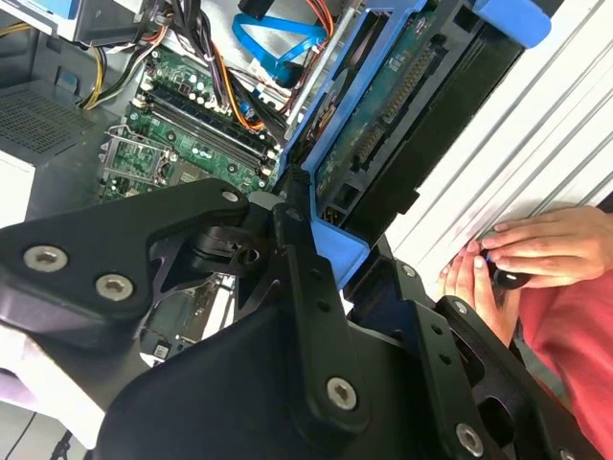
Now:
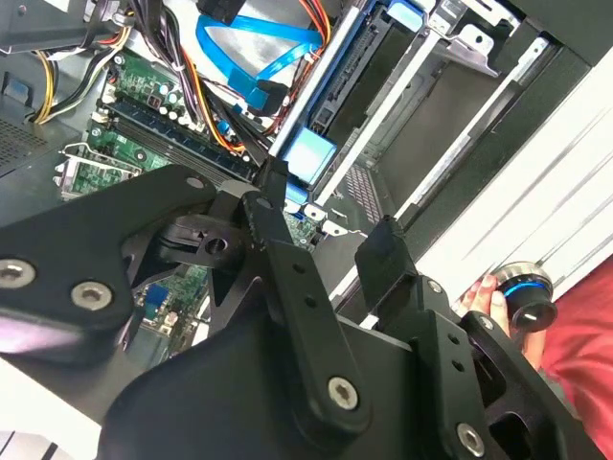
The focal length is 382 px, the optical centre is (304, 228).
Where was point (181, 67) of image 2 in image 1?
[212, 58]
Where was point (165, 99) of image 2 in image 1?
[193, 86]
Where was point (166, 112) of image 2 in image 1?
[194, 98]
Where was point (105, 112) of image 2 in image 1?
[143, 98]
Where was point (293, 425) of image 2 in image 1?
on the gripper
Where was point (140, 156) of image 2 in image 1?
[170, 137]
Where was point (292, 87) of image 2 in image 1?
[302, 73]
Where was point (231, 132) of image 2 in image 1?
[250, 113]
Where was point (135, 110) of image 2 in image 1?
[169, 96]
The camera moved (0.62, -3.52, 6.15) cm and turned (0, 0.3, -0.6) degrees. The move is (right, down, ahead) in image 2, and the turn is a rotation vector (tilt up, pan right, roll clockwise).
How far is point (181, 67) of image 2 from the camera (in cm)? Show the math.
Same point in image 1: (212, 58)
Lens distortion: small
Without the rotation = (212, 58) rotated by (0, -0.3, 0.6) degrees = (212, 57)
Parallax in x = 212 - 181 = 31 px
Pixels from centre = 212 - 304 = -92 px
Depth = (focal length * move right - pixels from centre * move ahead) / parallax = (382 * 0.62 - (-92) * 6.15) / 31 = (236.84 - (-565.8)) / 31 = 802.64 / 31 = 25.9 cm
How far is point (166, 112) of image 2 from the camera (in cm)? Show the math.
Same point in image 1: (194, 98)
Lens distortion: small
Without the rotation = (194, 98) rotated by (0, -0.3, 0.6) degrees = (193, 97)
Parallax in x = 193 - 166 = 27 px
Pixels from centre = 193 - 304 = -111 px
Depth = (focal length * move right - pixels from centre * move ahead) / parallax = (382 * 0.62 - (-111) * 6.15) / 27 = (236.84 - (-682.65)) / 27 = 919.49 / 27 = 34.1 cm
